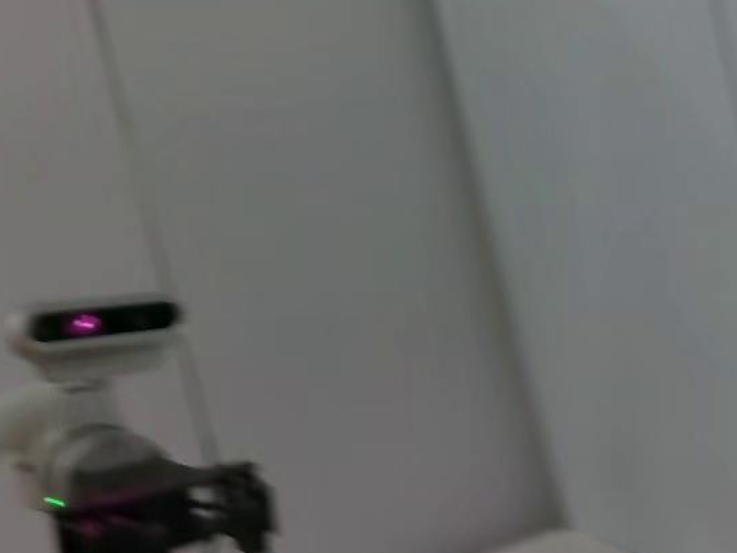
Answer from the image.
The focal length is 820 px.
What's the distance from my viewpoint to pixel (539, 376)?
Its depth is about 93.1 cm.
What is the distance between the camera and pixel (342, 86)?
The camera is 89.9 cm from pixel (342, 86).
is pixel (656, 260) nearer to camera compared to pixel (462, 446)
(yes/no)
Yes
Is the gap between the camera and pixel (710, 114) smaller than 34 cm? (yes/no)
No
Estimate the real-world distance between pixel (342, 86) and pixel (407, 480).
That's roughly 44.0 cm.
